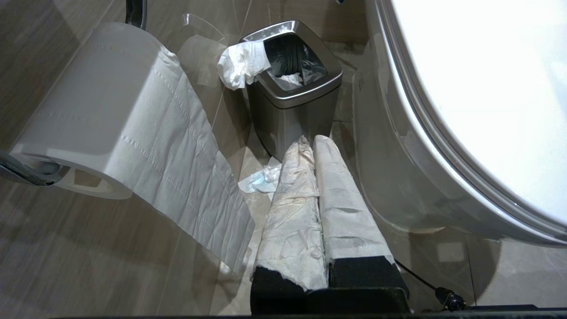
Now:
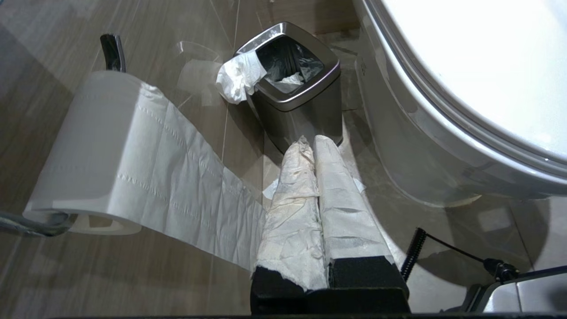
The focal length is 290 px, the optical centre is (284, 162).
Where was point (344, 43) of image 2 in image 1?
[346, 55]
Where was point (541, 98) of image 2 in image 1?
[523, 149]
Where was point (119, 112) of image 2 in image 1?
[133, 71]
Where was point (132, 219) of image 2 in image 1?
[127, 184]
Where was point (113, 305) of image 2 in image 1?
[72, 270]
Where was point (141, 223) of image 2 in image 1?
[134, 190]
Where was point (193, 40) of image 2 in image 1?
[205, 15]
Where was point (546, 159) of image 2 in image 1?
[515, 204]
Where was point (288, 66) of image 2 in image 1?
[290, 65]
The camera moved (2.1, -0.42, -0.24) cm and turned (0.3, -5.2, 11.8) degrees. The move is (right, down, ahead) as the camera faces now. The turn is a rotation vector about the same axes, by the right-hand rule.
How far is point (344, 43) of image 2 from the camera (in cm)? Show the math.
Match in image 1: (346, 55)
Lens distortion: small
With the camera's turn undone = (346, 55) rotated by (-0.3, 5.2, -11.8) degrees = (350, 41)
Shift in x = 350 - 344 = 6 px, too small to triangulate
Depth by eye: about 101.7 cm
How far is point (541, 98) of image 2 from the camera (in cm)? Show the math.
Match in image 1: (523, 149)
Lens distortion: small
With the camera's turn undone = (523, 149) rotated by (-0.3, 5.2, -11.8) degrees = (562, 94)
Shift in x = 562 - 541 = 21 px
Pixels from centre = 562 - 284 = 278 px
Depth = (focal length * move right - pixels from centre * move ahead) / shift = (290 * 2.1 - 278 * (-0.24)) / 21 = (609 - (-66.72)) / 21 = 675.72 / 21 = 32.2 cm
